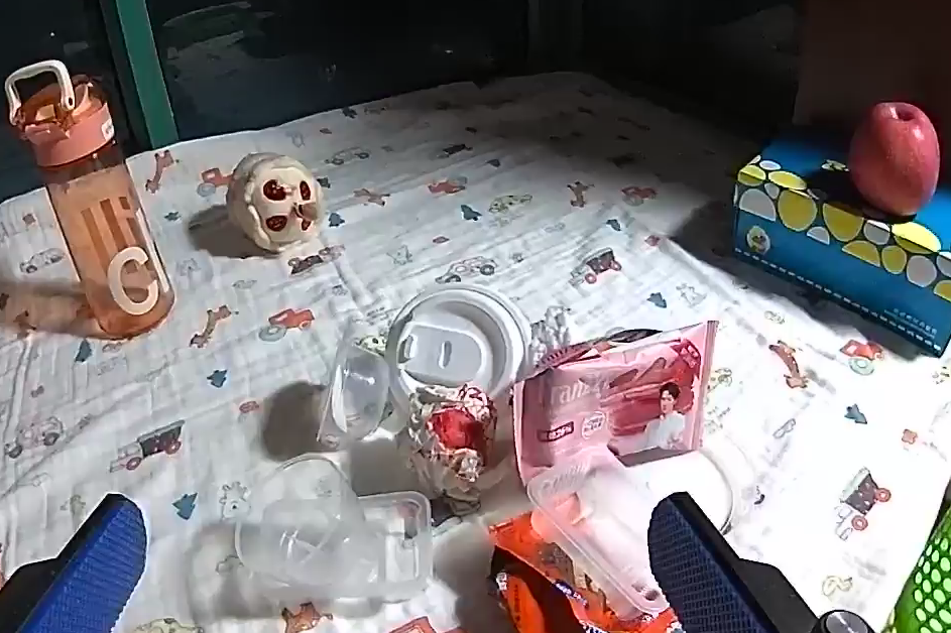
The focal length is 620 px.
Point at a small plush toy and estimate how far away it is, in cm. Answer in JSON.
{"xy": [271, 201], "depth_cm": 53.3}
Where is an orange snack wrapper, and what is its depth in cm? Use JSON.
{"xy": [569, 628], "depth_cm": 23.9}
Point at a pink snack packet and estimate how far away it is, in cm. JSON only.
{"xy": [630, 392], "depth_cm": 31.8}
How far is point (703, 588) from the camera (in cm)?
8.6
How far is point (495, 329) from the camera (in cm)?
36.7
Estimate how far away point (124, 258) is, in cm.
45.8
